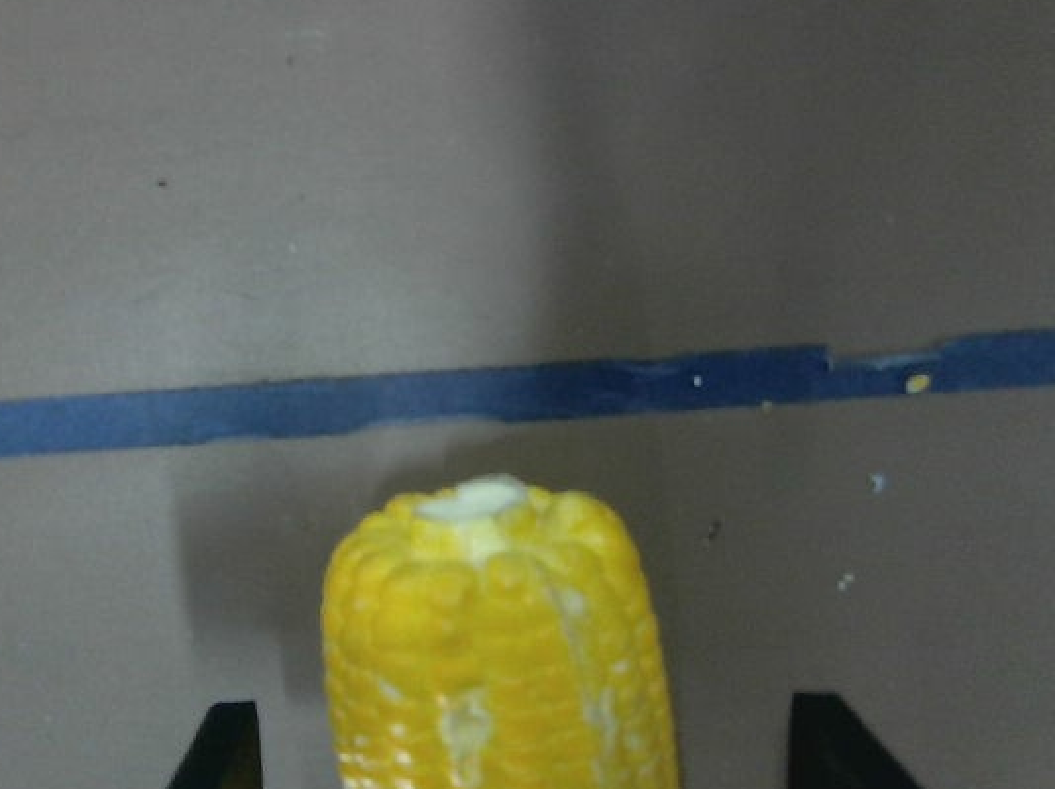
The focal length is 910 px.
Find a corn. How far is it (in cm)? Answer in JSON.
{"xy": [496, 687], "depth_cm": 11.6}
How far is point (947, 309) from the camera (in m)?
0.154
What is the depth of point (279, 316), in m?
0.155
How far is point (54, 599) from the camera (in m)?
0.164
